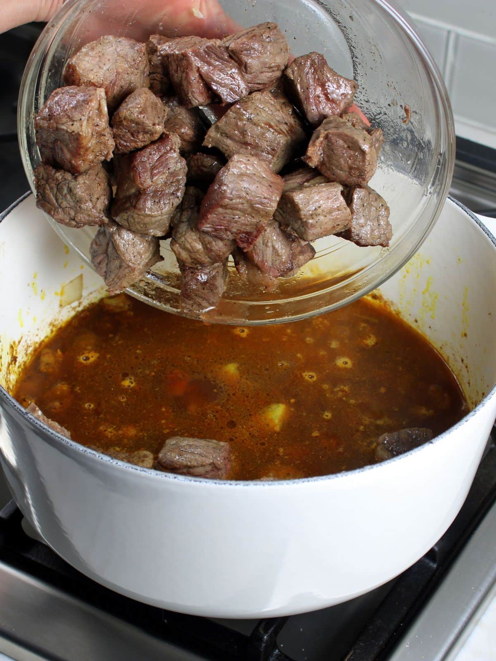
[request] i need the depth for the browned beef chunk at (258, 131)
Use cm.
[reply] 50.7
